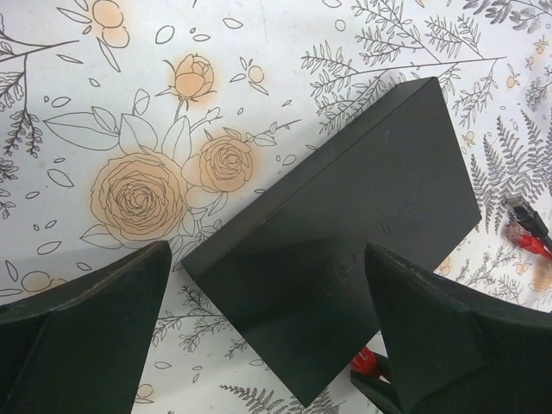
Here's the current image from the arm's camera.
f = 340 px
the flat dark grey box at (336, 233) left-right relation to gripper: right
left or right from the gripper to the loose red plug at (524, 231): right
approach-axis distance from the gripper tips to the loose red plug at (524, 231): 0.078 metres
